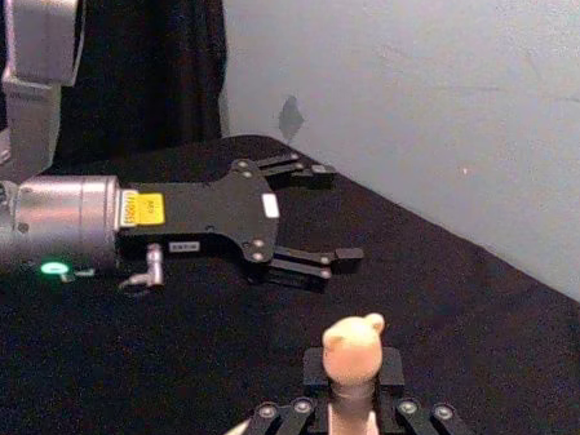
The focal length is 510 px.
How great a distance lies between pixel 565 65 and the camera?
419 millimetres

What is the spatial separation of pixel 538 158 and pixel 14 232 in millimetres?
427

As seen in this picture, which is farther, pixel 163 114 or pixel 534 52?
pixel 163 114

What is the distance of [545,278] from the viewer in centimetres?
48.9

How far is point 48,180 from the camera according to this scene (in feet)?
0.99

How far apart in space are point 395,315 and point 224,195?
0.662 feet

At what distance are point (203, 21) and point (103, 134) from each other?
262mm

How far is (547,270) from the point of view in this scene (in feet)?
1.59

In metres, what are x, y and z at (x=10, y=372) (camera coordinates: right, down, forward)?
(-0.196, 0.109, 0.375)

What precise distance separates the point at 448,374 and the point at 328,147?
0.42m

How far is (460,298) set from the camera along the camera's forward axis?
46.3 centimetres

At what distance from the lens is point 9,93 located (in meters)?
0.22

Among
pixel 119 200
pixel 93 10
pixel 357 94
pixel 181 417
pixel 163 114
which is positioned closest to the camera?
pixel 119 200

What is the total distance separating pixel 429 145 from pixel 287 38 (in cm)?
30.2

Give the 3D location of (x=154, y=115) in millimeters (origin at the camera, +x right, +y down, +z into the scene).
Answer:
(-244, -186, 935)

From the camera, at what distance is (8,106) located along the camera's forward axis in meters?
0.23

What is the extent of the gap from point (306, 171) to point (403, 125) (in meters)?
0.27

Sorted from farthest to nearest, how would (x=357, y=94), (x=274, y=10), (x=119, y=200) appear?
(x=274, y=10)
(x=357, y=94)
(x=119, y=200)

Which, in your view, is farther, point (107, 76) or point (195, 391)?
point (107, 76)

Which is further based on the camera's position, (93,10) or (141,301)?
(93,10)

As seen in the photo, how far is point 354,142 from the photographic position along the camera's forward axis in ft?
2.24

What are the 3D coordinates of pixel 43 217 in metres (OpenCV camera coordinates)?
(-0.136, 0.000, 0.291)

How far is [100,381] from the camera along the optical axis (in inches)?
14.58
